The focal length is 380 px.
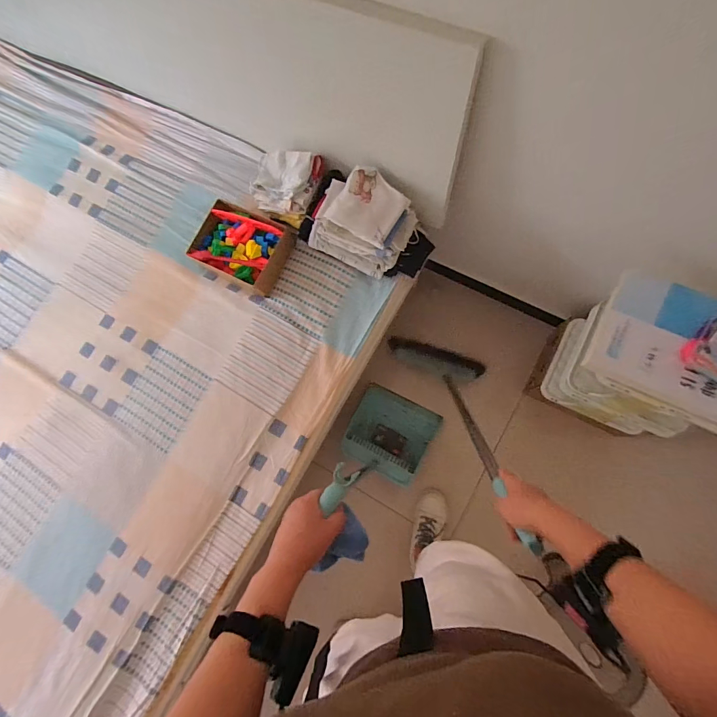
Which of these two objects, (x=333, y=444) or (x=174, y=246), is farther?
(x=333, y=444)

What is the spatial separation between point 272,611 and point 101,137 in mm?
1289

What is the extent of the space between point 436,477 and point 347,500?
30.2 centimetres

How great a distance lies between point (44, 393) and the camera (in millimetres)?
998

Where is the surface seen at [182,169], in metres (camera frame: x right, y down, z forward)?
(-0.485, -0.521, 1.053)

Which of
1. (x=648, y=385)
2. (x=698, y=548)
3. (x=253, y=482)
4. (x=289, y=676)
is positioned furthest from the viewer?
(x=698, y=548)

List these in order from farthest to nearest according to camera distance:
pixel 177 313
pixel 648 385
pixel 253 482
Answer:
pixel 177 313, pixel 253 482, pixel 648 385

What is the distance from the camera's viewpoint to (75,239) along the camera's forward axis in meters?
1.06

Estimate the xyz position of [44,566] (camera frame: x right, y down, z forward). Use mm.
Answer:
(-760, 504, 927)

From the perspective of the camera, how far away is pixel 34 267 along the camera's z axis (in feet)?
3.49

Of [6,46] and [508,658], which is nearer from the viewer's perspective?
[508,658]

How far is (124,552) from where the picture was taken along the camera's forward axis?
0.92m

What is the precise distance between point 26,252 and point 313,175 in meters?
0.86

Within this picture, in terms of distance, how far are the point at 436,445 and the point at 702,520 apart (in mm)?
809

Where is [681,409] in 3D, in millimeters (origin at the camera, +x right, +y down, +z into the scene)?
(600, 94, 710)

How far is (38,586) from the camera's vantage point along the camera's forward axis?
0.93 metres

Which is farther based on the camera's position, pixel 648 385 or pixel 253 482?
pixel 253 482

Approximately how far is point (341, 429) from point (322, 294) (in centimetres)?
49.5

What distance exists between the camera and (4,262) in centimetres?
107.3

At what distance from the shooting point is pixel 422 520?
1175mm

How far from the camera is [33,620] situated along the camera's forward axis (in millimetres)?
933

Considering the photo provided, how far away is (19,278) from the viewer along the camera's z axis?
1.06 meters

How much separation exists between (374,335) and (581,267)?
621 mm
